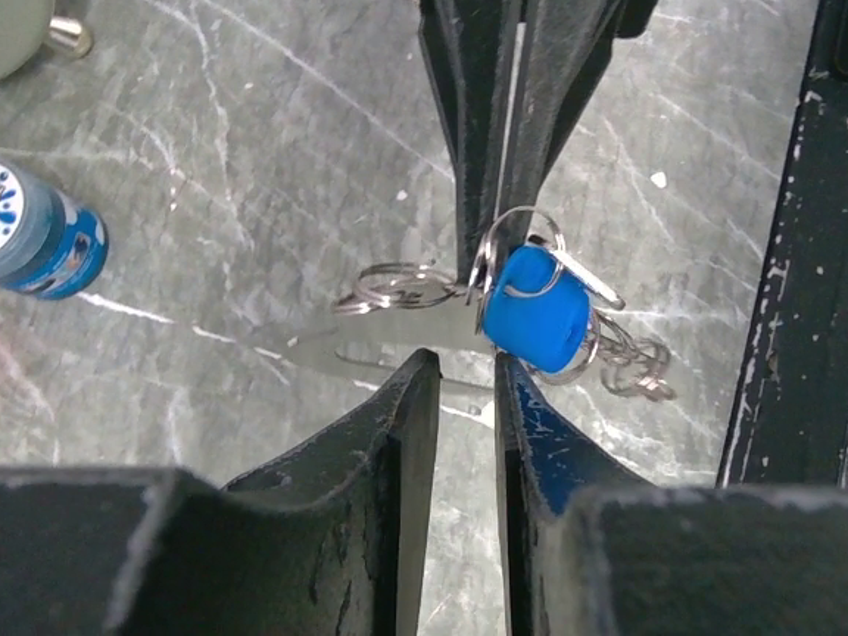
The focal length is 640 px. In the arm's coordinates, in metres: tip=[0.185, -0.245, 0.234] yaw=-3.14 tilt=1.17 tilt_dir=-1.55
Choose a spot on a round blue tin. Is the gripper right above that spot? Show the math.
Round blue tin: pixel (5, 231)
Spot straight below the gripper: (495, 425)
Error right in the picture ~ -0.251 m
Error up in the picture ~ 0.089 m
Picture right, in the arm's axes = (cos(yaw), sin(yaw)) = (cos(-3.14), sin(-3.14)) = (-1.000, -0.002)
Picture up, in the arm's axes = (-sin(yaw), cos(yaw)) = (0.002, -1.000)
Move = error right * picture right + error up * picture up = -0.251 * (-1.000, -0.002) + 0.089 * (0.002, -1.000) = (0.251, -0.088) m
Target = tip + move = (0.185, -0.245) + (0.251, -0.088) = (0.436, -0.333) m
Length of the move = sqrt(0.251**2 + (-0.088)**2) = 0.266 m
Lined up (within 0.02 m)? 0.266 >= 0.02, so no
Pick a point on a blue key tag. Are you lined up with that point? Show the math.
Blue key tag: pixel (533, 326)
Spot straight below the gripper: (495, 425)
Error right in the picture ~ 0.015 m
Error up in the picture ~ 0.003 m
Picture right, in the arm's axes = (cos(yaw), sin(yaw)) = (cos(-3.14), sin(-3.14)) = (-1.000, -0.002)
Picture up, in the arm's axes = (-sin(yaw), cos(yaw)) = (0.002, -1.000)
Move = error right * picture right + error up * picture up = 0.015 * (-1.000, -0.002) + 0.003 * (0.002, -1.000) = (-0.015, -0.003) m
Target = tip + move = (0.185, -0.245) + (-0.015, -0.003) = (0.170, -0.248) m
Length of the move = sqrt((-0.015)**2 + (-0.003)**2) = 0.015 m
Lined up (within 0.02 m)? 0.015 < 0.02, so yes
